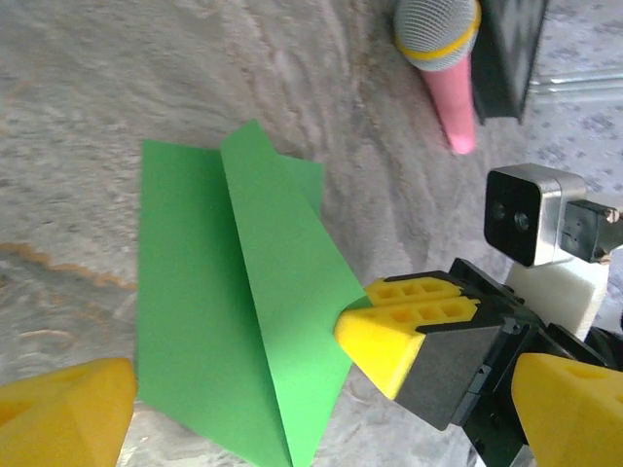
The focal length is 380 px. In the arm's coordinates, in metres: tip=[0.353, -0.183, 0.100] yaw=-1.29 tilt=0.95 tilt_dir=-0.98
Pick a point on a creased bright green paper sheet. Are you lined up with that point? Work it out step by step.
Creased bright green paper sheet: at (240, 294)
Spot straight below the gripper: (141, 301)
Error right in the picture ≈ 0.045 m
Error up in the picture ≈ -0.009 m
Picture right, in the arm's axes = (cos(yaw), sin(yaw)) = (cos(-1.29), sin(-1.29)) = (0.277, -0.961)
Picture up, in the arm's axes = (-sin(yaw), cos(yaw)) = (0.961, 0.277)
Move = error right × picture right + error up × picture up = 0.045 × (0.277, -0.961) + (-0.009) × (0.961, 0.277) = (0.004, -0.046) m
Goal = tip + move = (0.353, -0.183) + (0.004, -0.046) = (0.357, -0.229) m
Distance to move = √(0.004² + (-0.046)²) = 0.046 m
Lined up (within 0.02 m)? 0.046 ≥ 0.02, so no
